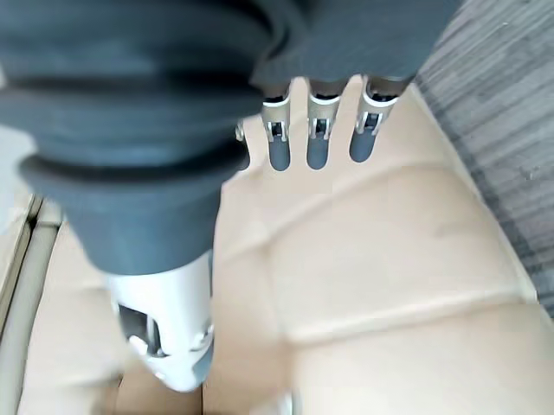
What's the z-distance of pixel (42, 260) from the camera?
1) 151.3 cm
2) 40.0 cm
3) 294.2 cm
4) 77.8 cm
4)
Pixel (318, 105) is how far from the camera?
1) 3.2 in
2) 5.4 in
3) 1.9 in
2)
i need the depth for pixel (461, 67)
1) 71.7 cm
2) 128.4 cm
1)
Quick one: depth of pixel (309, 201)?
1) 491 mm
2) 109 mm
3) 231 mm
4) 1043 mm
1)
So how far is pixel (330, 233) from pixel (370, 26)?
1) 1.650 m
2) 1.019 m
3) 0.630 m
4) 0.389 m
4)
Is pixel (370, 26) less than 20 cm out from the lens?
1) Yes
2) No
1)
